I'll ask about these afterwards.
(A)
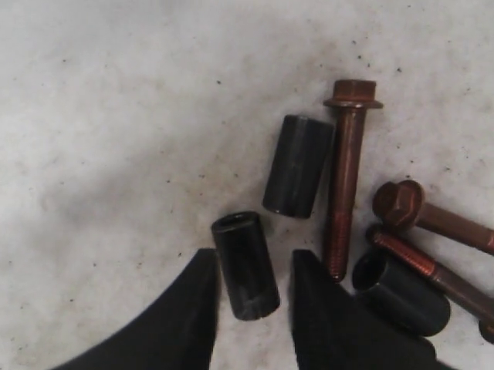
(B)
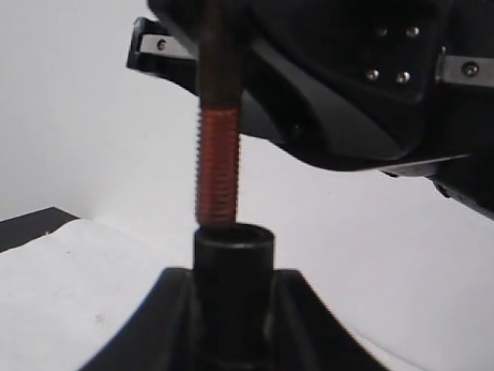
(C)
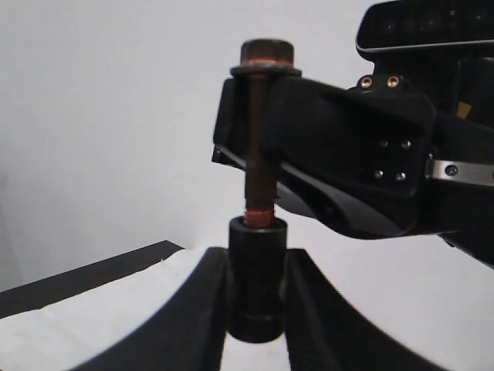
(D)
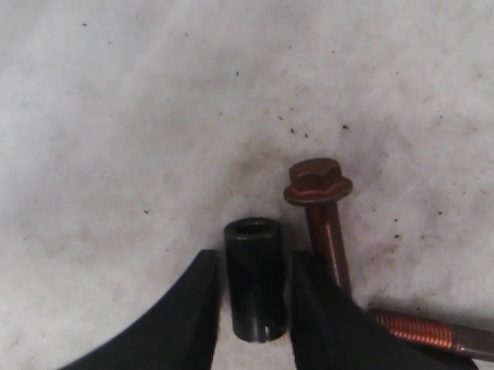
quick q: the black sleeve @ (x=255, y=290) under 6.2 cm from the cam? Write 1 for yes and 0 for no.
0
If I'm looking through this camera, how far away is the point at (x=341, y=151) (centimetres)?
around 12.1 cm
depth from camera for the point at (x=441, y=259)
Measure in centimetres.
around 13.0 cm
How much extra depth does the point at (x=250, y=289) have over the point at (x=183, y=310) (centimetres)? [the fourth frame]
around 3.2 cm
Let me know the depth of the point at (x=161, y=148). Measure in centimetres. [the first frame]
around 13.4 cm
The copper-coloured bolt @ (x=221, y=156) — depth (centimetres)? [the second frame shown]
around 10.6 cm
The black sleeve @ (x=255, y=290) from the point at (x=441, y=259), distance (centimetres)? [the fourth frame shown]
around 6.6 cm
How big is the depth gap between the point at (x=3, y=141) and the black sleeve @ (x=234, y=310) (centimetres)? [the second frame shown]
around 73.7 cm
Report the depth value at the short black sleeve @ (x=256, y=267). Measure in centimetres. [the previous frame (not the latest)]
around 10.4 cm
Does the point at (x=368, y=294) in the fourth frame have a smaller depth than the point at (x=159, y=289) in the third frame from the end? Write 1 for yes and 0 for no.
0
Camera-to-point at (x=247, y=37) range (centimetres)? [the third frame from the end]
around 10.2 cm
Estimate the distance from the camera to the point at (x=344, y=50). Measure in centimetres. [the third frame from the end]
around 12.9 cm
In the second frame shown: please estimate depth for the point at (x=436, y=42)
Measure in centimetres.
around 13.4 cm
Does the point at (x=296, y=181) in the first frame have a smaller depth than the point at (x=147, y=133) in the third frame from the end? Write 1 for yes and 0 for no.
1
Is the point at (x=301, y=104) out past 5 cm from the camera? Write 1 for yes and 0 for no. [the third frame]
1
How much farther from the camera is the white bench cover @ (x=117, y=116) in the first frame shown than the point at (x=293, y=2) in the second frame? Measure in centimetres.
2.3 cm
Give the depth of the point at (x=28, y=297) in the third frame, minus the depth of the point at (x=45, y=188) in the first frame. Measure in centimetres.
44.7 cm
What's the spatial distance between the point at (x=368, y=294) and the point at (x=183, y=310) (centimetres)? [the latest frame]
around 7.6 cm
